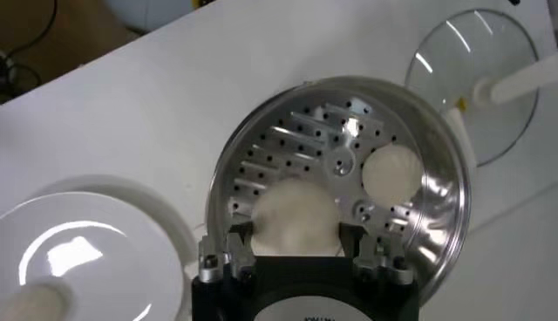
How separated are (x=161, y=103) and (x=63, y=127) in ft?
0.506

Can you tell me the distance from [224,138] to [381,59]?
1.024 ft

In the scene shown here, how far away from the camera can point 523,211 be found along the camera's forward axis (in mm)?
611

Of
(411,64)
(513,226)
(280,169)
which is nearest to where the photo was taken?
(280,169)

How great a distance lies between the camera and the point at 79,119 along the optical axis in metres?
0.445

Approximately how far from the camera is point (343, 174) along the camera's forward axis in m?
0.371

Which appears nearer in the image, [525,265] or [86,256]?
[86,256]

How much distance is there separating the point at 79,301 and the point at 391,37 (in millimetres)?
713

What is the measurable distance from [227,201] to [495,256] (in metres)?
0.619

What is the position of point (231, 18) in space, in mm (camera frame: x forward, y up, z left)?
(460, 231, 82)

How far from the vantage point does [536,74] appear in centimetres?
45.5

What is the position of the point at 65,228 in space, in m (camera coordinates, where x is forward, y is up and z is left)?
(0.460, -0.109, 0.352)

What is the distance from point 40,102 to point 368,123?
0.487 meters

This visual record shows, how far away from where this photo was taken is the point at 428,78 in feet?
1.729

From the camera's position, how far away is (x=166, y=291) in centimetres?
49.7

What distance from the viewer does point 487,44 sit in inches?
21.06

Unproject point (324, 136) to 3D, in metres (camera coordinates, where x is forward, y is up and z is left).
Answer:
(0.359, 0.032, -0.053)

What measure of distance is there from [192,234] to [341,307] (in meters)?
0.421

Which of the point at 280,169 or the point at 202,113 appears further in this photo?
the point at 202,113

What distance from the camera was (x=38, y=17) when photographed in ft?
3.391

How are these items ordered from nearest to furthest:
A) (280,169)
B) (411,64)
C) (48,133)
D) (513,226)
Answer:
(280,169)
(48,133)
(411,64)
(513,226)

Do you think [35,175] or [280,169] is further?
[35,175]

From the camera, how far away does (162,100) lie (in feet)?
1.514
